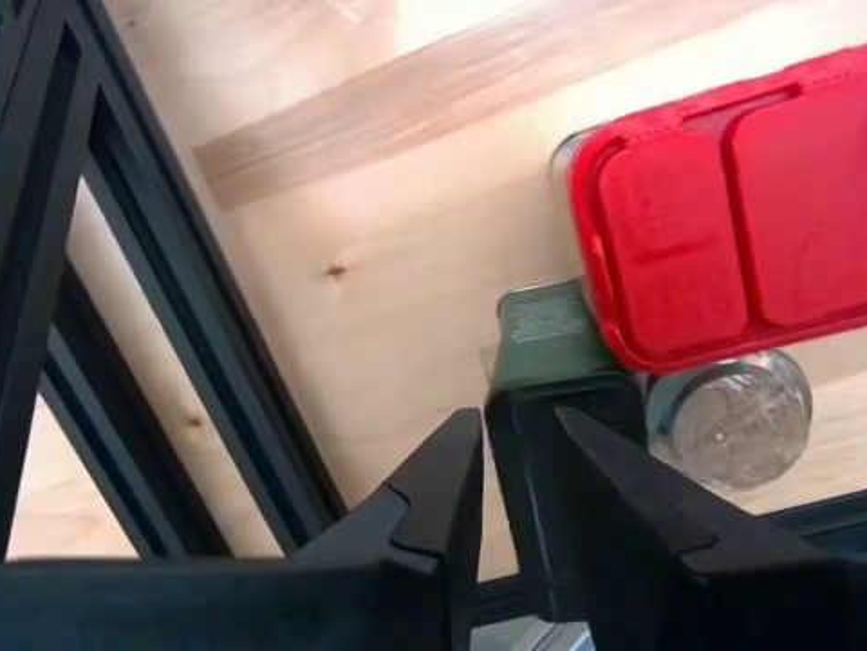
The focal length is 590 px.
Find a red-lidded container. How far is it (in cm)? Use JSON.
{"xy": [777, 181], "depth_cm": 10.0}
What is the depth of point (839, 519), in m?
0.205
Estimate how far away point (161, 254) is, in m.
0.186
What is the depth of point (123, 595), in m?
0.036
